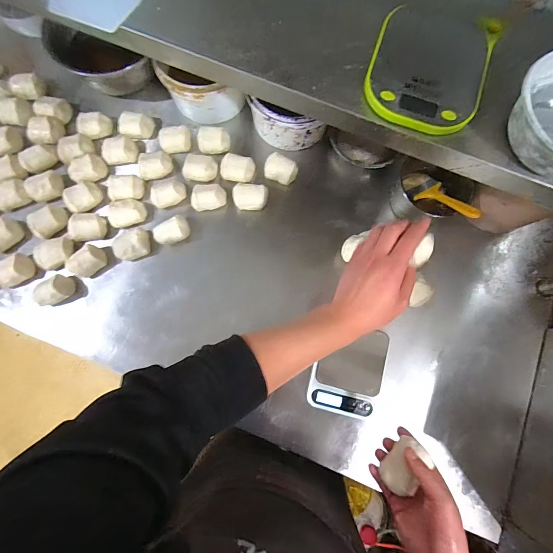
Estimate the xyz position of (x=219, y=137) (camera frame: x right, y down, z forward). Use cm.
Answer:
(-13.0, -31.5, 70.9)

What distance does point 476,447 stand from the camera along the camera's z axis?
2.032ft

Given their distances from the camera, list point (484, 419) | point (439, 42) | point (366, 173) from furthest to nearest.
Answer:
point (366, 173) → point (484, 419) → point (439, 42)

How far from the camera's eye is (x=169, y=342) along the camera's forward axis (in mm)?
638

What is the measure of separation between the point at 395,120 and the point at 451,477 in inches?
28.18

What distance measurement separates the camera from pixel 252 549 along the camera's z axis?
0.907 ft

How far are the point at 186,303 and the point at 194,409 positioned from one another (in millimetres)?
396

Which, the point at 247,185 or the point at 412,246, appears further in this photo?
the point at 247,185

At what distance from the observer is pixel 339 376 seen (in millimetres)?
616

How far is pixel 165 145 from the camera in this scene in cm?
72.1

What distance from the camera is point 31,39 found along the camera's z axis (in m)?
0.81

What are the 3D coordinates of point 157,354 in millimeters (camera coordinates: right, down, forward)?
(-240, 157, 631)

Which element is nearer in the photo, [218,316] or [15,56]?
[218,316]

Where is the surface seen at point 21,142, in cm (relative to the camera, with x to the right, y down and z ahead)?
(-61.6, -32.4, 75.6)

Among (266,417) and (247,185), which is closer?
(266,417)

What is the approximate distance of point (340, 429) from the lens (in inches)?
24.61

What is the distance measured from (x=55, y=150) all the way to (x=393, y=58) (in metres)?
0.75

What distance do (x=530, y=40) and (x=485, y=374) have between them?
60.0cm

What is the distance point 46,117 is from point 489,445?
1.20 meters

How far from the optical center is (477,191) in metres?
0.64

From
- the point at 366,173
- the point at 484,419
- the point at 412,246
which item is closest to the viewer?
the point at 412,246

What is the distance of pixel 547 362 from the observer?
0.63 meters

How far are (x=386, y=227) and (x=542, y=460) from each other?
546mm
